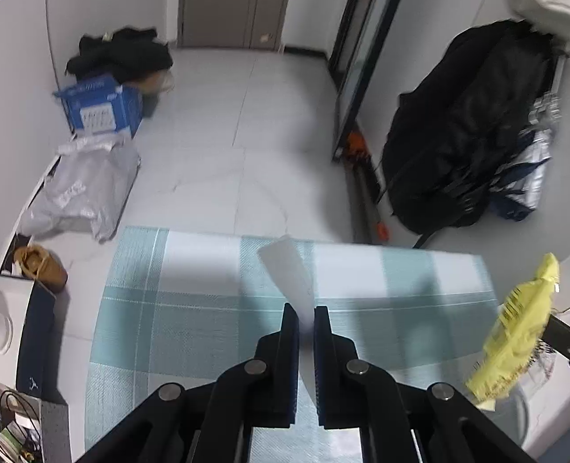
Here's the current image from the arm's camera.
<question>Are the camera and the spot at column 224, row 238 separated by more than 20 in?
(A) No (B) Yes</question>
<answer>(A) No</answer>
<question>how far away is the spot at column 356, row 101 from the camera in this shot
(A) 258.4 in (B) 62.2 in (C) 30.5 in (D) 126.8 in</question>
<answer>(C) 30.5 in</answer>
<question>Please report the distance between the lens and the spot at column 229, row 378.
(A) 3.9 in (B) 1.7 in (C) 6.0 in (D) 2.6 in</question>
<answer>(D) 2.6 in</answer>
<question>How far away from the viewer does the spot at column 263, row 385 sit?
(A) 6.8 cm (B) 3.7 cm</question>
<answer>(A) 6.8 cm</answer>
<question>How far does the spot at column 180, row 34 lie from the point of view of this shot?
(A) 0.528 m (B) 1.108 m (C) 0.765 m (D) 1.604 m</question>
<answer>(D) 1.604 m</answer>
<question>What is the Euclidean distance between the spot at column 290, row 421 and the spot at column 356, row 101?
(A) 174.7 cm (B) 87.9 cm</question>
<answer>(B) 87.9 cm</answer>
